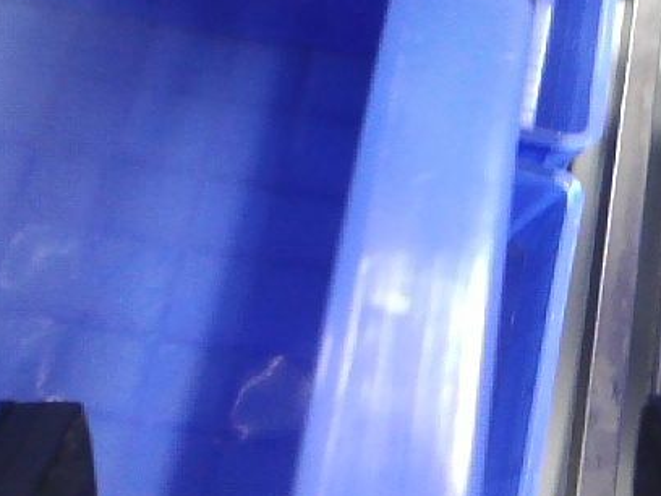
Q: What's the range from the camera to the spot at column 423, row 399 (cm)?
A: Close to 12.7 cm.
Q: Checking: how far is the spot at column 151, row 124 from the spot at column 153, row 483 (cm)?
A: I get 12.9 cm.
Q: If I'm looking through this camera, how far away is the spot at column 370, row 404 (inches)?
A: I'd estimate 5.0 in.
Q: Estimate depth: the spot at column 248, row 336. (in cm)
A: Looks like 27.5 cm.
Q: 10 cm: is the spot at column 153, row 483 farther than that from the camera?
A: yes
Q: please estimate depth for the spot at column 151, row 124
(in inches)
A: That's 11.9 in.
